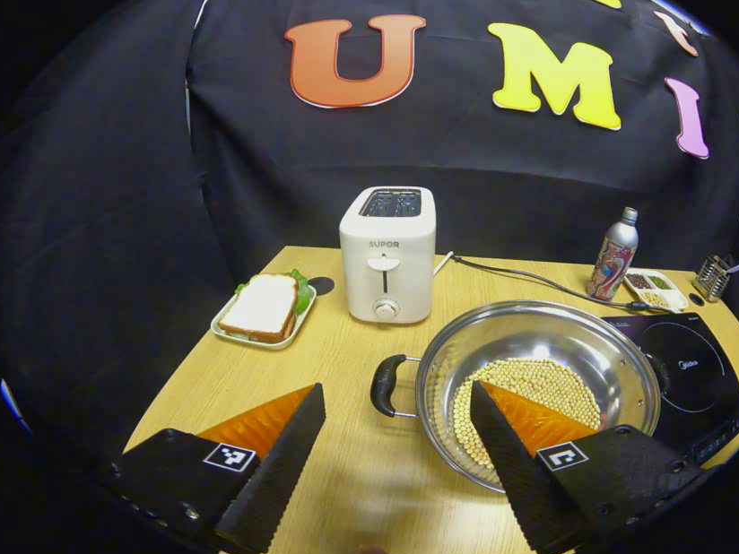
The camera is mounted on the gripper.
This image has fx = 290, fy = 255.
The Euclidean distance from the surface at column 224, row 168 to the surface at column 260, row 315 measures 0.450 metres.
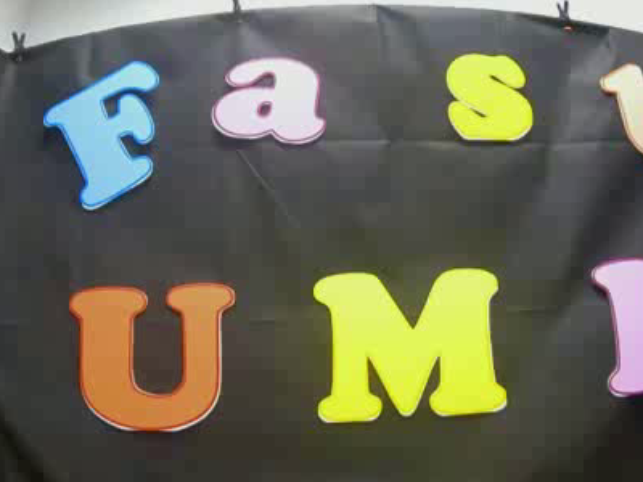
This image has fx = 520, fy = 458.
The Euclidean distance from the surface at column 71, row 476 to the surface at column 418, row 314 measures 0.743 metres.
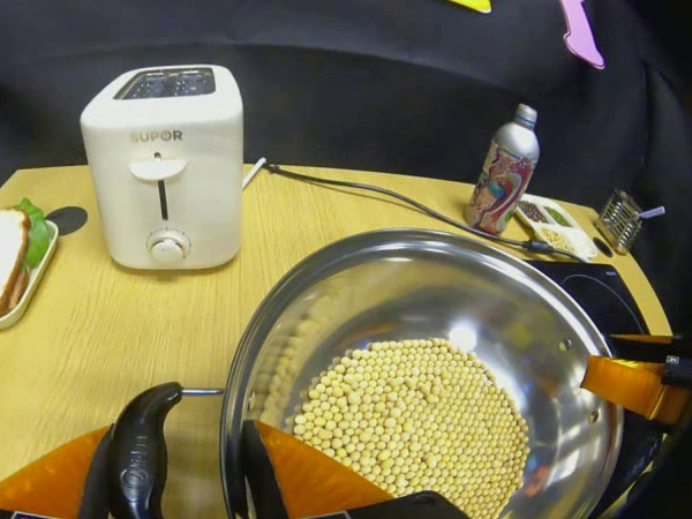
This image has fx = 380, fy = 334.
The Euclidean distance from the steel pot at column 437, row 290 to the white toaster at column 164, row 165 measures 0.211 metres.
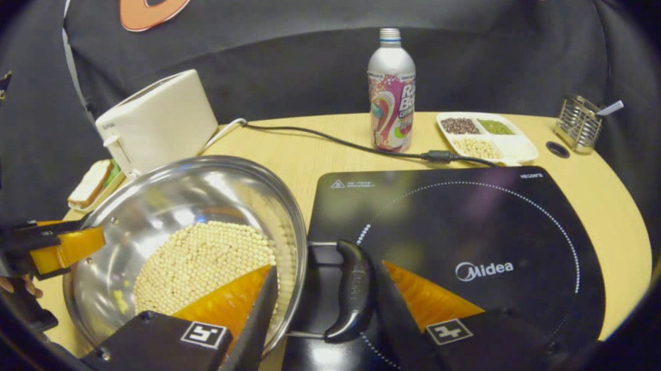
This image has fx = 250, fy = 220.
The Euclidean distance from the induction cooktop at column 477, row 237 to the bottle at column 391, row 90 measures 0.223 metres.
